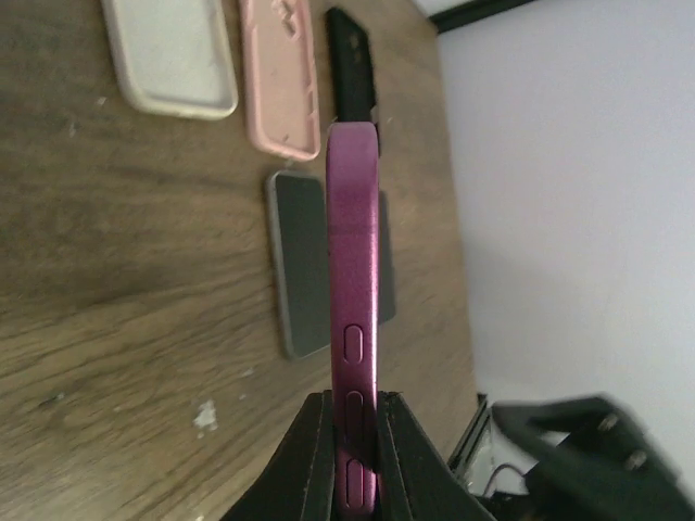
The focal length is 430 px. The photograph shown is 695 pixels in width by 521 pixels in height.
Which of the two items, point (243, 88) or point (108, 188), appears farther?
point (243, 88)

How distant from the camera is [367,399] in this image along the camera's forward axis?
80mm

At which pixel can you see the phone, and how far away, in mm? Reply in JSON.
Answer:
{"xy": [353, 239], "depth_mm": 75}

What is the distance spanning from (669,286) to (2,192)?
84.2cm

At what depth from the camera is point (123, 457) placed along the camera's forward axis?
8.45 inches

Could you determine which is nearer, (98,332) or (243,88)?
(98,332)

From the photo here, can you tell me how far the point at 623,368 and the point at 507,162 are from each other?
417 millimetres

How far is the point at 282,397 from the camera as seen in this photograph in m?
0.33

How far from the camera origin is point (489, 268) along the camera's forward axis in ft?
2.69

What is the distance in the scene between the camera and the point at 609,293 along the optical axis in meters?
0.73

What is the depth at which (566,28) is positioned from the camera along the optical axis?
28.18 inches

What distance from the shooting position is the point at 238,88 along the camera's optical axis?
309 mm

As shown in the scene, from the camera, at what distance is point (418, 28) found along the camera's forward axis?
0.68 meters

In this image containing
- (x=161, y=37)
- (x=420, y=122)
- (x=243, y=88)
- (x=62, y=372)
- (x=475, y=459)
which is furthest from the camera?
(x=475, y=459)

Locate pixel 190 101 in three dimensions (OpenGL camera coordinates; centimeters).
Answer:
(-10.1, 10.2, -26.4)

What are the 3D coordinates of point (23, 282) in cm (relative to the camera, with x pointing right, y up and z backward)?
(-14.3, -0.8, -18.3)

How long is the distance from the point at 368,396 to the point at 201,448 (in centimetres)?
21.8

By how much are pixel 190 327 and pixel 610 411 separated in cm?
23.1
